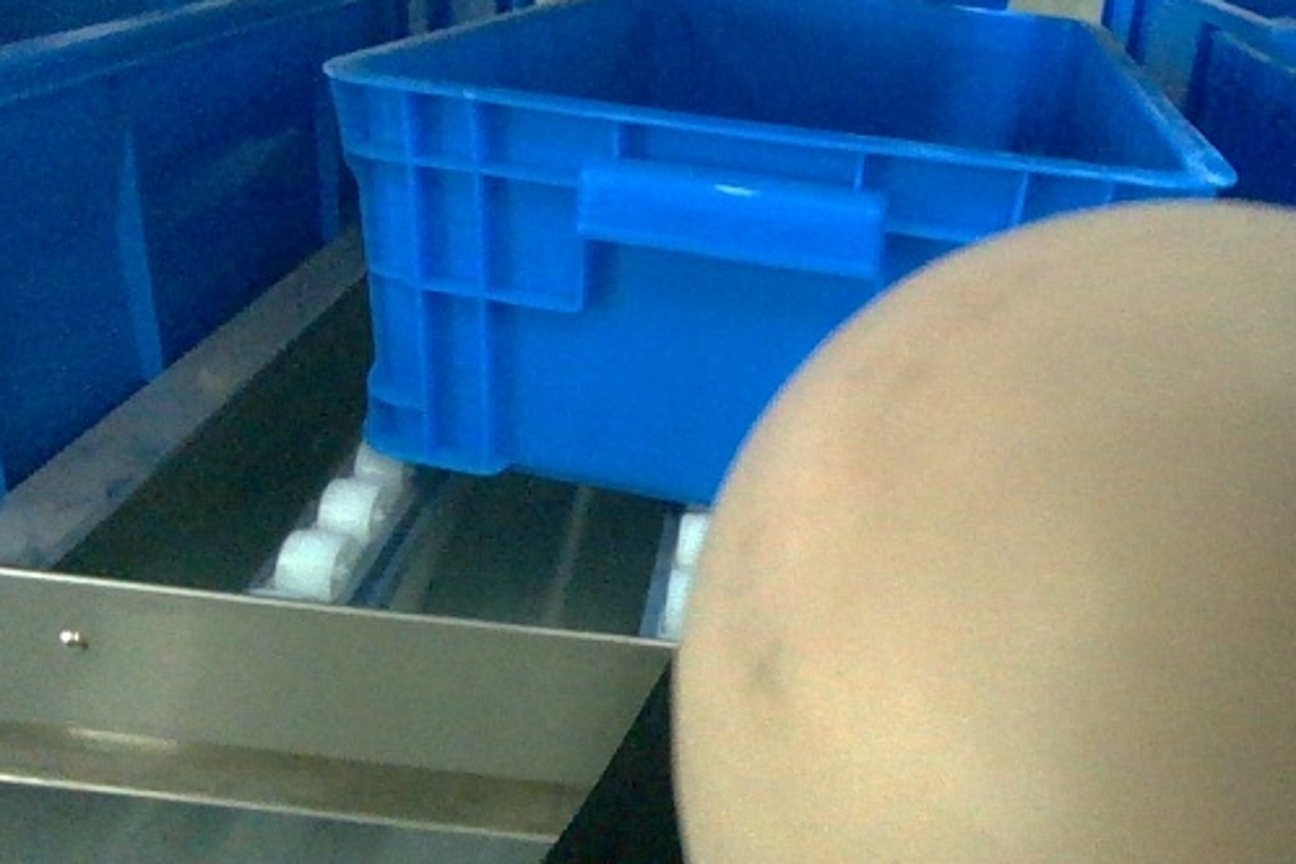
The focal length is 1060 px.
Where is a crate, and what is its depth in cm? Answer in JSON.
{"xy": [719, 154], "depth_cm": 36.1}
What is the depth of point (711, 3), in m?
0.76
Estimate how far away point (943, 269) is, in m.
0.10
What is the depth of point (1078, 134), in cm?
64.7
